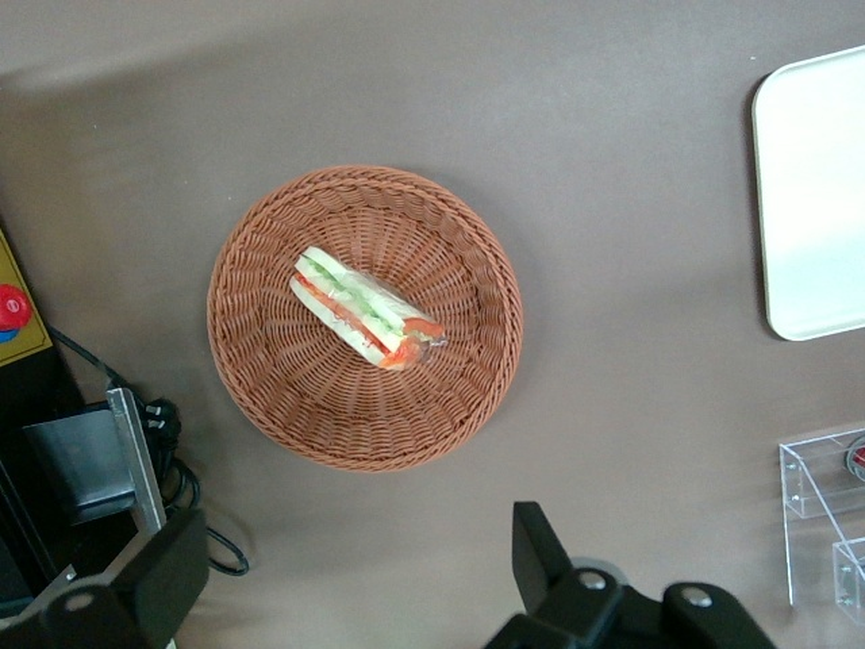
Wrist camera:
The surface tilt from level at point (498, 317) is 63 deg.
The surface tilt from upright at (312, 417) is 34 deg.
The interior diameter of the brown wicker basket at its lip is 0.274 m.
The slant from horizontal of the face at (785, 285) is 1 deg.
